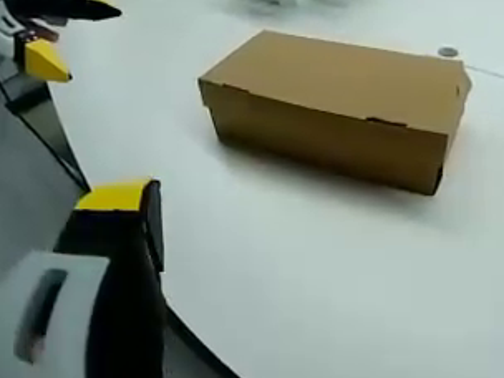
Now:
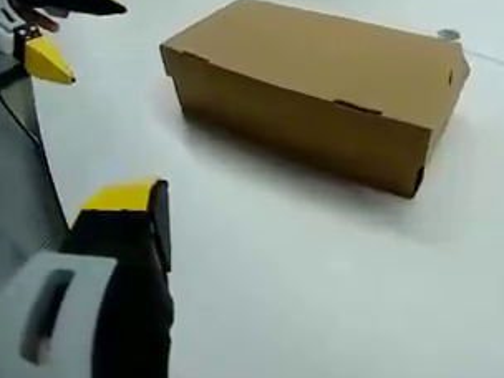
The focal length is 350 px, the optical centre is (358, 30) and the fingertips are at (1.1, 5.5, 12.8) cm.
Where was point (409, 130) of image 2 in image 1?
[430, 137]
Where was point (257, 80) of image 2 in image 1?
[297, 105]
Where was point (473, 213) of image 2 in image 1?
[484, 205]
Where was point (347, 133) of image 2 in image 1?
[373, 144]
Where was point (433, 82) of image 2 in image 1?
[443, 96]
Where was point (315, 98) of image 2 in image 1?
[349, 117]
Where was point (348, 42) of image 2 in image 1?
[367, 67]
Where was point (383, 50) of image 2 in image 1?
[398, 73]
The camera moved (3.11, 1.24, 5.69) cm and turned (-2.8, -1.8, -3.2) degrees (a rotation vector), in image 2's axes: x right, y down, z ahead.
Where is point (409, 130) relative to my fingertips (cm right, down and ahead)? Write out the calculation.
Same point in image 1: (430, 137)
Lens distortion: too large to triangulate
Estimated depth ≈ 25.5 cm
Right of the camera ≈ 3.8 cm
Down from the camera ≈ 7.6 cm
From the fingertips = (right, down, depth) − fingertips = (3.8, 7.6, 25.5) − (1.1, 5.5, 12.8) = (2.7, 2.1, 12.7) cm
Is that point where the fingertips would close? no
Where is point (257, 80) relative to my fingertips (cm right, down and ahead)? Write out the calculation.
Same point in image 1: (297, 105)
Lens distortion: small
With the camera's turn undone = (297, 105) rotated by (2.8, 1.8, 3.2) degrees = (305, 84)
Disparity in x = 305 − 257 = 48 px
Pixels from centre = 305 − 358 = -53 px
Depth = (focal length × move right − pixels from centre × move ahead) / disparity = (350 × 3.11 − (-53) × 5.69) / 48 = (1088.5 − (-301.57)) / 48 = 1390.07 / 48 = 29.0 cm
Right of the camera ≈ -8.7 cm
Down from the camera ≈ 4.3 cm
From the fingertips = (right, down, depth) − fingertips = (-8.7, 4.3, 29.0) − (1.1, 5.5, 12.8) = (-9.8, -1.2, 16.2) cm
Is that point where the fingertips would close? no
